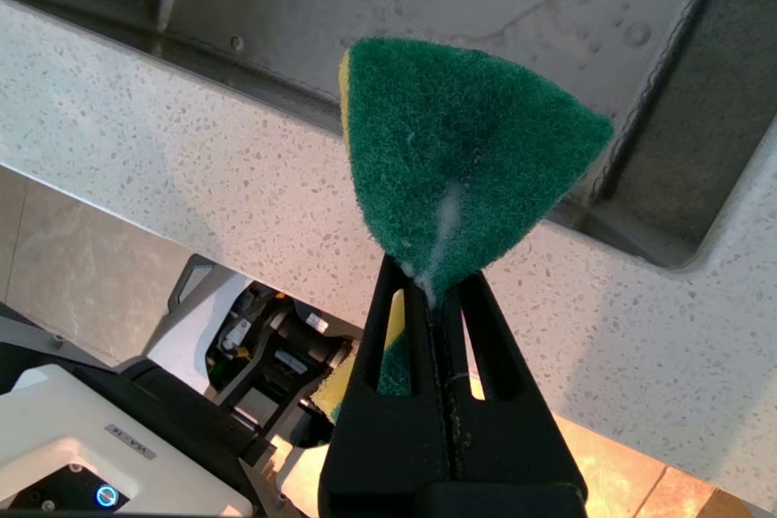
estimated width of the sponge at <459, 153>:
4.3 centimeters.
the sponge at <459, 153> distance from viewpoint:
10.0 centimeters.
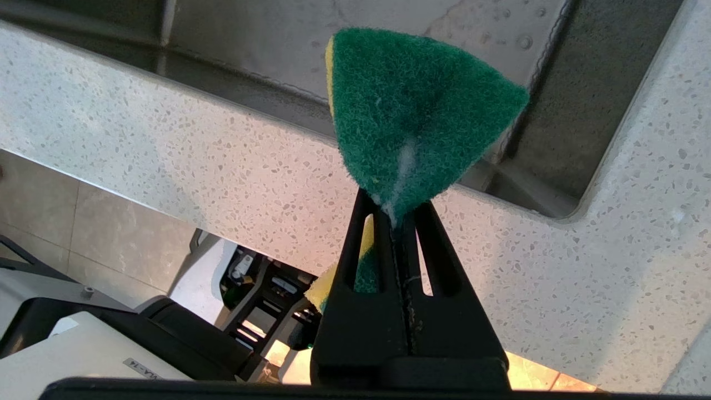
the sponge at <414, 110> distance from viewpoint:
10.0 centimeters.
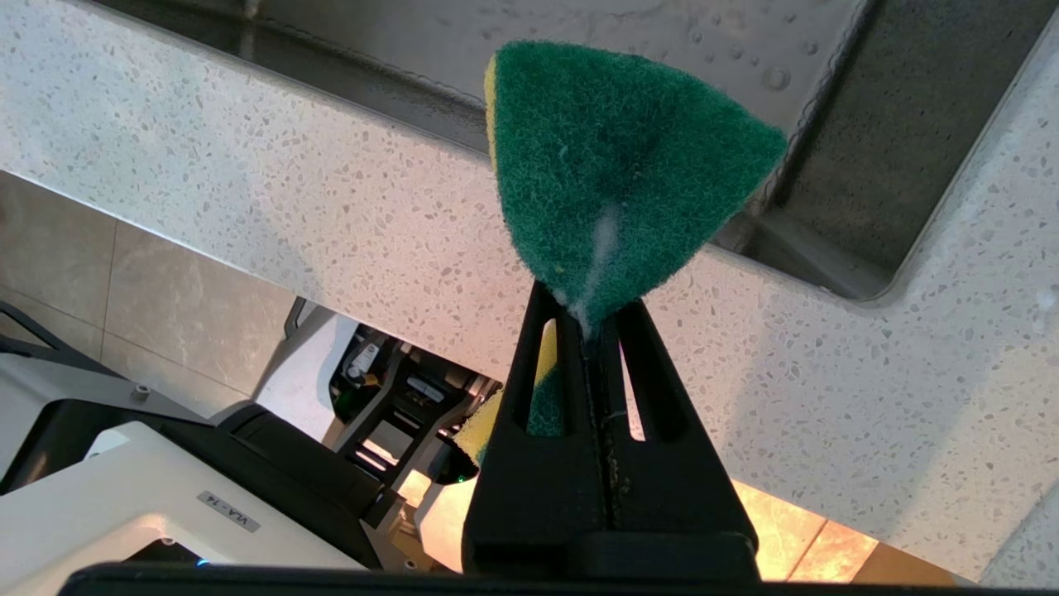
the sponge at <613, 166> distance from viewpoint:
9.9 centimeters.
